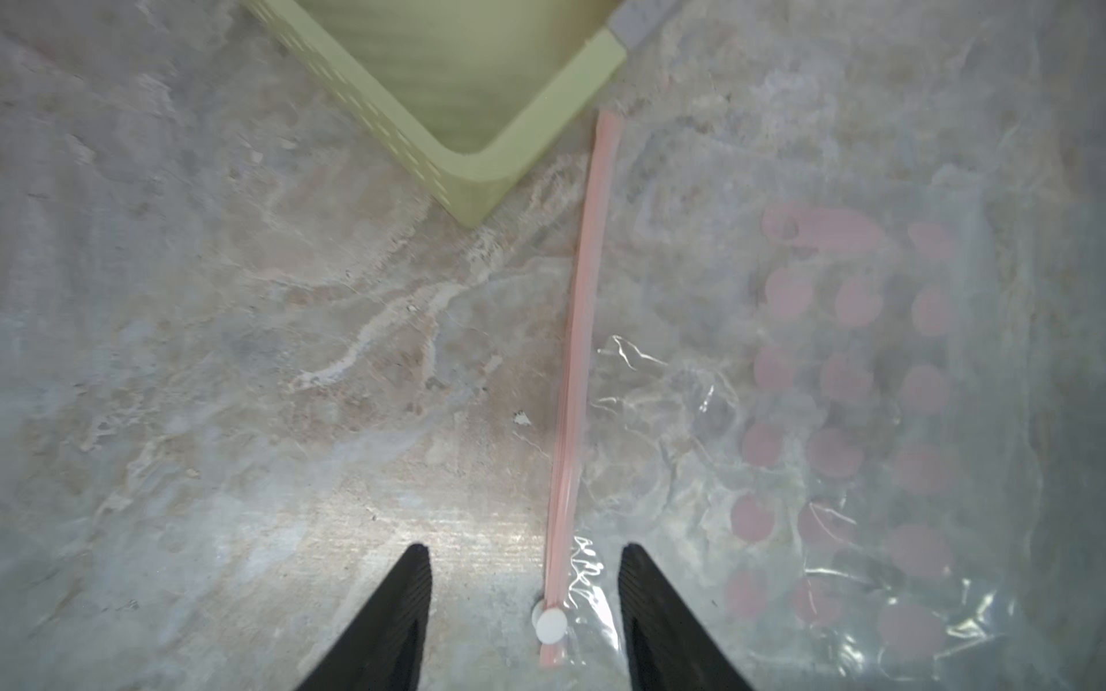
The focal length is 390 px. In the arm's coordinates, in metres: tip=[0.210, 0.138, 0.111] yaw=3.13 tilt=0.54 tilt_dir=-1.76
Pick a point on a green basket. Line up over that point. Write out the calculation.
Green basket: at (466, 80)
Spot straight below the gripper: (508, 465)
Offset right in the image ~ -0.024 m
Offset up in the image ~ 0.190 m
Image right, in the arm's axes = (cos(yaw), sin(yaw)) = (cos(3.13), sin(3.13)) = (-1.000, 0.012)
Image up, in the arm's axes = (-sin(yaw), cos(yaw)) = (-0.012, -1.000)
Move = offset right * image right + offset up * image up = -0.024 * (-1.000, 0.012) + 0.190 * (-0.012, -1.000) = (0.022, -0.190) m
Target = tip + move = (0.210, 0.138) + (0.022, -0.190) = (0.232, -0.052) m
Distance to move = sqrt(0.022**2 + (-0.190)**2) = 0.191 m
Lined up already (within 0.02 m)? 0.191 >= 0.02, so no
